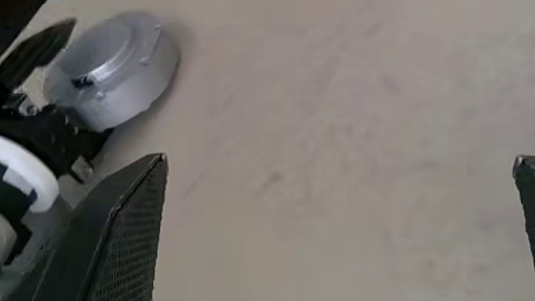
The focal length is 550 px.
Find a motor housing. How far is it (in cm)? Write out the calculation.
Position in the image: (110, 70)
Endpoints: (70, 109), (165, 26)
Size in pixels = sqrt((165 - 70)^2 + (109 - 26)^2) = 126 px
Actual size ≈ 8.4 cm
Distance from the camera = focal length * actual size / size in pixels = 550 * 8.4 / 126 = 36.7 cm
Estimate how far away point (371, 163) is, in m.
0.239
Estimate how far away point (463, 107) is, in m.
0.225
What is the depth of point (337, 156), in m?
0.253
